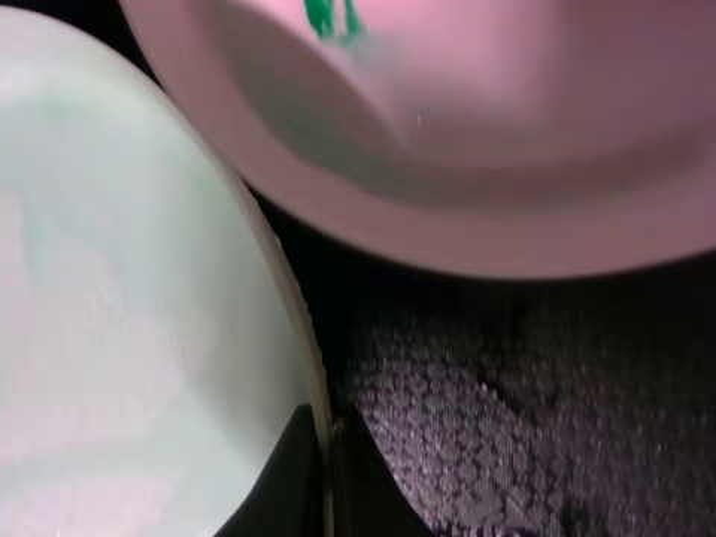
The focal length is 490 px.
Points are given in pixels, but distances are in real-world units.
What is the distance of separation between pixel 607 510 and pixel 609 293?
0.06 m

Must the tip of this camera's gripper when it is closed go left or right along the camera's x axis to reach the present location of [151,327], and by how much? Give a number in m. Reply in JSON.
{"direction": "left", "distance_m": 0.042}

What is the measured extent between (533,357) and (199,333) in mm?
86

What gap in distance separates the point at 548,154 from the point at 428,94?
32mm

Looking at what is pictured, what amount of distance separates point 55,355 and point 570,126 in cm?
14.3

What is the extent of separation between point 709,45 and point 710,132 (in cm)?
1.9

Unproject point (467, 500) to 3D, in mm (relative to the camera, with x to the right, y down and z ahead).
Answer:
(30, 64, 136)

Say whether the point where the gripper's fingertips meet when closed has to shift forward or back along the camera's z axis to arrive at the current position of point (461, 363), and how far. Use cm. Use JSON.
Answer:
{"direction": "forward", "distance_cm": 3.8}

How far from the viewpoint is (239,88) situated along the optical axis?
12.1 centimetres

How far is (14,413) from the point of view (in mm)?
126

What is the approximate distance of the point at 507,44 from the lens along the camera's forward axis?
0.12 m

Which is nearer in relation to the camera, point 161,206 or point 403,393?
point 161,206

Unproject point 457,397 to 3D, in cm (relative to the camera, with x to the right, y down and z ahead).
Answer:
(2.7, 3.5, 13.4)

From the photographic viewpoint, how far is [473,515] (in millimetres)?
136

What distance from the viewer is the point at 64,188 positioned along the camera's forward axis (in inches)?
4.55

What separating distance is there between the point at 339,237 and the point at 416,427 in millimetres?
59

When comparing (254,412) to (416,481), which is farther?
(416,481)

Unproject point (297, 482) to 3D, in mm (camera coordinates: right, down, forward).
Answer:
(-8, 29, 64)

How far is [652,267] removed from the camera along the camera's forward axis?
0.13m

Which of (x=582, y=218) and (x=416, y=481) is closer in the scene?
(x=582, y=218)

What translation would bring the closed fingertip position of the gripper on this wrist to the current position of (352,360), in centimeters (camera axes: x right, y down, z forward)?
(0.6, -0.9, 4.2)

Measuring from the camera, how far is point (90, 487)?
122 mm

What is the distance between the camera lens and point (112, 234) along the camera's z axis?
11.4 centimetres

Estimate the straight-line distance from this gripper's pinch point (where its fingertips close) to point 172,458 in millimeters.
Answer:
44

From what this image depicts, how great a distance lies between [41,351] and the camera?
123 millimetres
